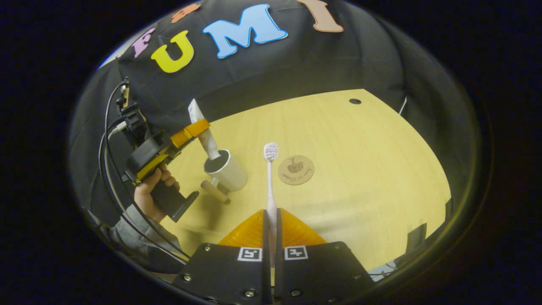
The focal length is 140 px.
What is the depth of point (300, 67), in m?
0.489
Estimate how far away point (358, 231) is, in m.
0.184
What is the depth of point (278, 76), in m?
0.545
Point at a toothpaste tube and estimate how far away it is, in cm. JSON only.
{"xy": [206, 138], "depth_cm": 25.1}
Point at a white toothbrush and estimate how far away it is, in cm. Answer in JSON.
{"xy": [269, 148], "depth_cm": 16.4}
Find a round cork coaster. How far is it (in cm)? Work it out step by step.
Position in the image: (296, 167)
Edges: (278, 170), (313, 170)
Size in the image = 313 − 278 = 35 px
Actual size ≈ 9.1 cm
Depth = focal length × actual size ÷ size in the image = 140 × 9.1 ÷ 35 = 36.4 cm
